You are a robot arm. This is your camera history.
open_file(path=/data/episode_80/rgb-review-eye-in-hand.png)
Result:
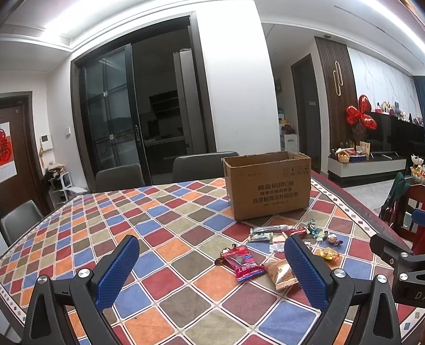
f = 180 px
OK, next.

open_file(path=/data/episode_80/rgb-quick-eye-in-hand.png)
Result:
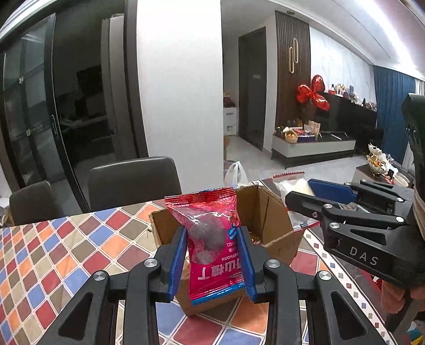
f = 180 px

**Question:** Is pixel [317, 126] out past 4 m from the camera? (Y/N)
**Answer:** N

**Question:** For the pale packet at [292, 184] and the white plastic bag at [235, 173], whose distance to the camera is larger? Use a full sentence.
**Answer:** Of the pale packet at [292, 184] and the white plastic bag at [235, 173], the one farther from the camera is the white plastic bag.

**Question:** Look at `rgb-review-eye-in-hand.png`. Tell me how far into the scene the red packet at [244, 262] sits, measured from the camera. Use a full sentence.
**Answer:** From where the picture was taken, the red packet at [244, 262] is about 0.29 m away.

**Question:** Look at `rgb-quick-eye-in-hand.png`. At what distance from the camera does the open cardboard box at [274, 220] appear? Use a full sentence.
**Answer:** By my estimate, the open cardboard box at [274, 220] is 0.34 m from the camera.

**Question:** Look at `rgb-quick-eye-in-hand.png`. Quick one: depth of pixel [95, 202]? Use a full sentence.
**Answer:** Pixel [95, 202] appears at a camera distance of 0.57 m.

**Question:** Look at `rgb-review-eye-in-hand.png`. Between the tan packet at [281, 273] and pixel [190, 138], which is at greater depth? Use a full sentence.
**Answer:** Of the tan packet at [281, 273] and pixel [190, 138], the camera is farther from pixel [190, 138].

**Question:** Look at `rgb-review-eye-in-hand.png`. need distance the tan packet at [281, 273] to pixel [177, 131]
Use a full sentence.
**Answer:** The distance separating the tan packet at [281, 273] and pixel [177, 131] is roughly 3.67 m.

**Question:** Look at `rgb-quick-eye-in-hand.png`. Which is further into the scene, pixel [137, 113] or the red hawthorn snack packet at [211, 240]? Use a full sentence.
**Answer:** Of the two, pixel [137, 113] and the red hawthorn snack packet at [211, 240], the farther is pixel [137, 113].

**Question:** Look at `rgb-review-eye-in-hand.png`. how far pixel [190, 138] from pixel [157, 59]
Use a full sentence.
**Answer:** Pixel [157, 59] lies at a distance from pixel [190, 138] of about 2.46 m.

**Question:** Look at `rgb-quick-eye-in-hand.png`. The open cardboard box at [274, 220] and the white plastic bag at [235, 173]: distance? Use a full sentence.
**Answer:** As the crow flies, the open cardboard box at [274, 220] to the white plastic bag at [235, 173] is 1.26 m.

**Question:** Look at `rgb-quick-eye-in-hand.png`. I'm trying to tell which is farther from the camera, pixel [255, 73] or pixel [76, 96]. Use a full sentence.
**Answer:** Between pixel [255, 73] and pixel [76, 96], the one lying at greater depth is pixel [255, 73].

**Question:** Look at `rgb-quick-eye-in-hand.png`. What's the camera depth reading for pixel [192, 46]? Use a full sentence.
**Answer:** Pixel [192, 46] sits 0.98 m from the camera.

